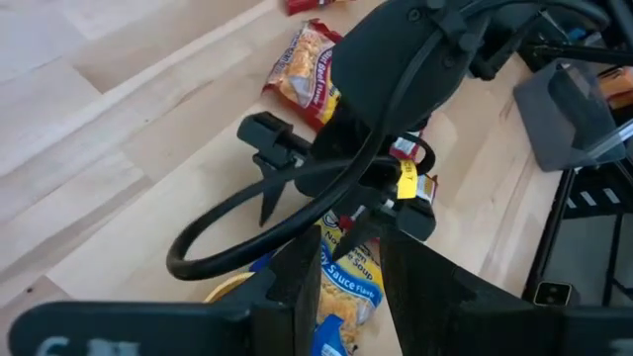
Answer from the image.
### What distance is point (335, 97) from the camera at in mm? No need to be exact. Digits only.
379

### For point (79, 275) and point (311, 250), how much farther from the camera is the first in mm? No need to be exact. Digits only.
172

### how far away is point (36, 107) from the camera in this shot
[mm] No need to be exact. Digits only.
269

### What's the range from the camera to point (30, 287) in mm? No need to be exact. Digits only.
239

